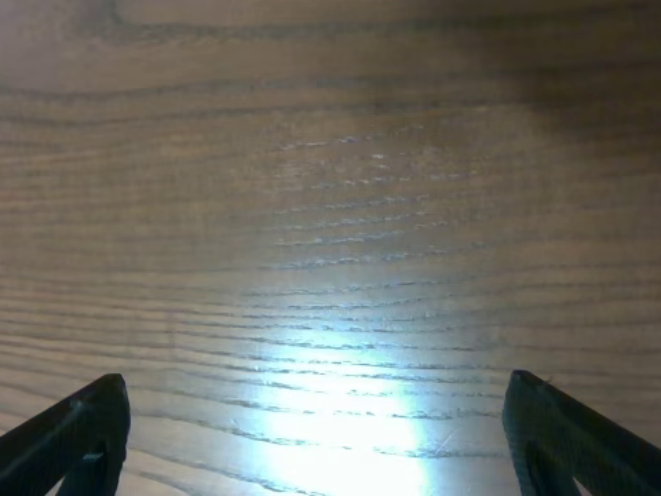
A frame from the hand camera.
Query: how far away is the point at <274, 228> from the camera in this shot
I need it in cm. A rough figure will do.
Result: ~19cm
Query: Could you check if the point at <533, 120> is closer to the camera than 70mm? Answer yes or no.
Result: No
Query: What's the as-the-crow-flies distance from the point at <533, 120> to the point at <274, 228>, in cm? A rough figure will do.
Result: ~11cm
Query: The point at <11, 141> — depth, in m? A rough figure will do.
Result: ~0.22m
